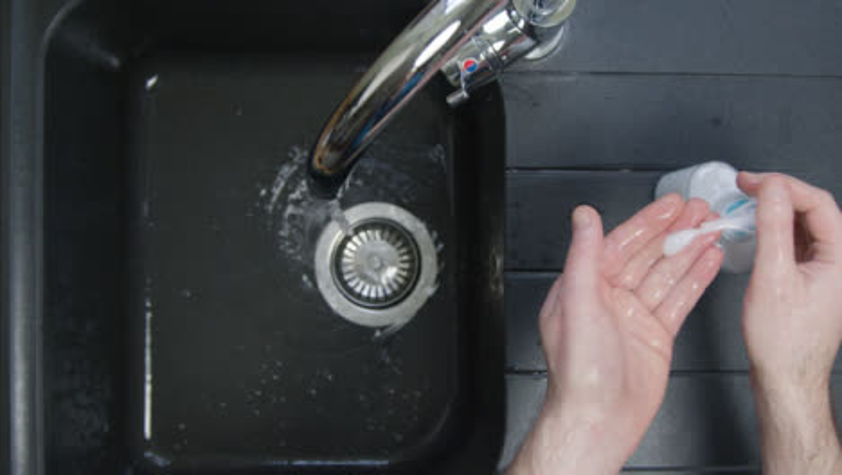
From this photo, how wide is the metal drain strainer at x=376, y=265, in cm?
Something like 11.2 cm.

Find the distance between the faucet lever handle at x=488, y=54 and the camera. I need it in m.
Looks like 0.489 m.

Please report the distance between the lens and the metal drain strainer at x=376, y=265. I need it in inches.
Its depth is about 26.3 in.

